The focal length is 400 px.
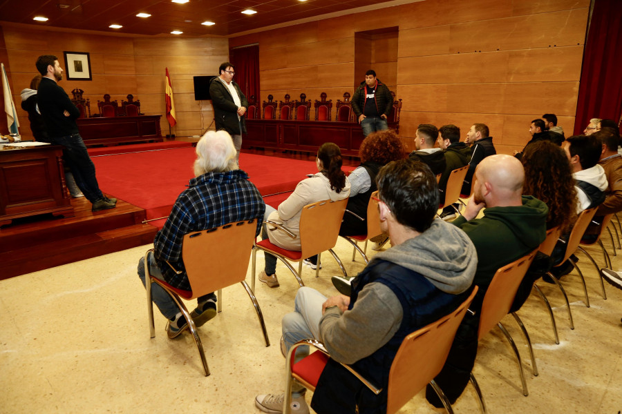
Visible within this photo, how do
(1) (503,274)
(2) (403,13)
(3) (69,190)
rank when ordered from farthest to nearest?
1. (2) (403,13)
2. (3) (69,190)
3. (1) (503,274)

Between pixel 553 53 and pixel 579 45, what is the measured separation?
35cm

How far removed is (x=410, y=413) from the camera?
169 cm

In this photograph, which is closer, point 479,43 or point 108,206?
point 108,206

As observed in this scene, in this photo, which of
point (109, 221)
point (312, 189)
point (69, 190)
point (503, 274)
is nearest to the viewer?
point (503, 274)

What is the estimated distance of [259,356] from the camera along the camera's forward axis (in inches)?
81.2

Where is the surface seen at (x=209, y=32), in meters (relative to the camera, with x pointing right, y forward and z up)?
(-2.76, 10.78, 4.74)

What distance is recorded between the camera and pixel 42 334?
86.7 inches

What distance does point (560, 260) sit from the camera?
238 cm

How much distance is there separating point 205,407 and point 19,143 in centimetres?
304

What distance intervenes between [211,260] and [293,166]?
183 inches

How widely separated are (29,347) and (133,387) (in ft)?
2.38

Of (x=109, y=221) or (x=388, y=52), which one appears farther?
(x=388, y=52)

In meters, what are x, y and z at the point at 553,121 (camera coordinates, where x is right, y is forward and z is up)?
(3.25, 5.33, 1.14)

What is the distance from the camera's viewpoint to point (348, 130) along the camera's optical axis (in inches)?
301

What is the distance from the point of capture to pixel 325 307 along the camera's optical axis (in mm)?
1388

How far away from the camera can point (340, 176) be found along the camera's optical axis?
248cm

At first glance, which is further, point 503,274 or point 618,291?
point 618,291

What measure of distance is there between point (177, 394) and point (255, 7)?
26.1 ft

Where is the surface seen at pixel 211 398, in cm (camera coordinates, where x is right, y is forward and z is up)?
(-44, 176, -85)

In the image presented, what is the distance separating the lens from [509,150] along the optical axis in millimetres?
7086

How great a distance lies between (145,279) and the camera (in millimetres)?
2162

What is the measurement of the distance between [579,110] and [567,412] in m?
6.02
